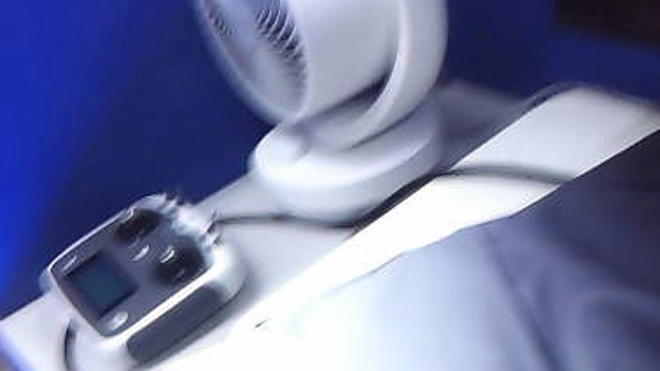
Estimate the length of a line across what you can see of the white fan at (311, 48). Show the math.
Real span ≈ 23.8 cm
Edges: (230, 76), (444, 3)
Span in pixels = √((444 − 230)² + (76 − 3)²) = 226 px
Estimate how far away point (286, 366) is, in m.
0.408
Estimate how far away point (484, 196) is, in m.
0.744
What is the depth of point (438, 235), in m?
0.712
